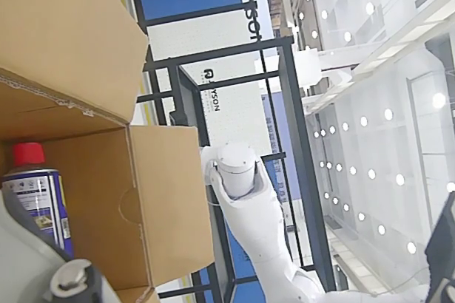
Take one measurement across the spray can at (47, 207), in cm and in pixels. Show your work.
Real size ≈ 13.8 cm
Opposite edges: (12, 150), (71, 245)
Size in pixels = √((71 - 12)² + (245 - 150)²) = 112 px
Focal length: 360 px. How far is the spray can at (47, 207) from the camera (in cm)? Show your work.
Distance = focal length · real size / size in pixels = 360 · 13.8 / 112 = 44.4 cm
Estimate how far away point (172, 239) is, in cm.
53.2
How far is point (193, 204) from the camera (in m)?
0.57
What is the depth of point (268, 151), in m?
3.35
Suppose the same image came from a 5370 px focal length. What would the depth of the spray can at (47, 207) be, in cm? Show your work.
Distance = focal length · real size / size in pixels = 5370 · 13.8 / 112 = 661.7 cm
